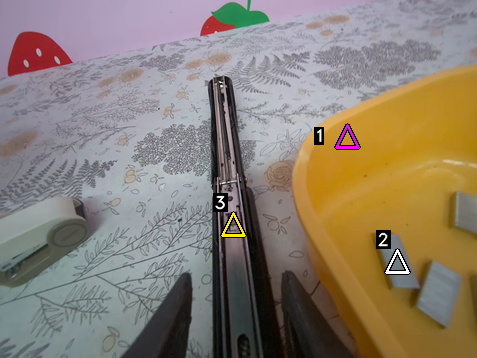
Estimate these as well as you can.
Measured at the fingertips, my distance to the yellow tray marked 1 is 93 millimetres.
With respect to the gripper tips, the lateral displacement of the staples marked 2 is 90 millimetres right.
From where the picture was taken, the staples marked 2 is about 117 millimetres away.
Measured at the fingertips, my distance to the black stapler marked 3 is 39 millimetres.
